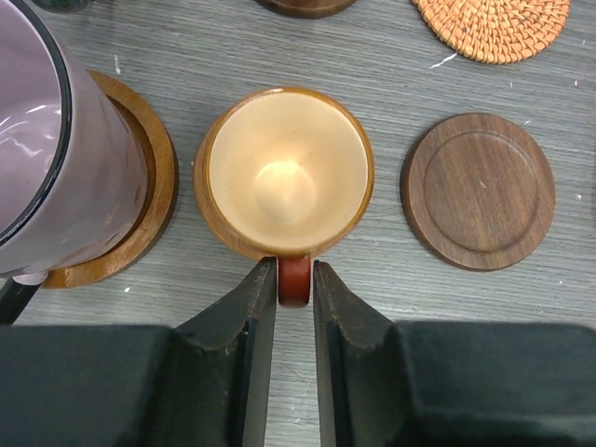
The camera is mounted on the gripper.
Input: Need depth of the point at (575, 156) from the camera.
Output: 21.7 cm from the camera.
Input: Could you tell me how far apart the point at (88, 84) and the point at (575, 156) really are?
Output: About 25.4 cm, straight-line.
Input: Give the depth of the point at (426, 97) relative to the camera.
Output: The camera is 21.0 cm from the point at (426, 97).
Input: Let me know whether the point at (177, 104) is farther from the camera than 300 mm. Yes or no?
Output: no
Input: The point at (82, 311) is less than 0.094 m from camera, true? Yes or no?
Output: no
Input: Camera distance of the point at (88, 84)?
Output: It's 11.3 cm away.
